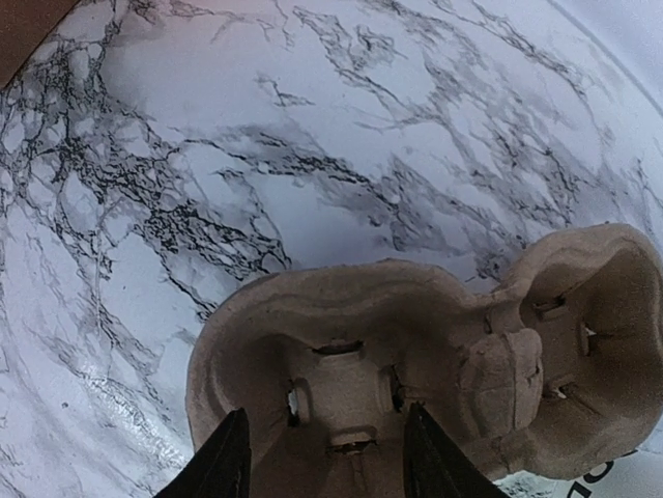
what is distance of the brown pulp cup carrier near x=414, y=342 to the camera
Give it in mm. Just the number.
139
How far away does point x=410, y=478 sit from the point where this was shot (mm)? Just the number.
84
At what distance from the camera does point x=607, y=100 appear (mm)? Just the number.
186
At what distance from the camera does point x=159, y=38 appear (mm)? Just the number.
183
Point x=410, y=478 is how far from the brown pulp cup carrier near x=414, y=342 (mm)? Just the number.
62
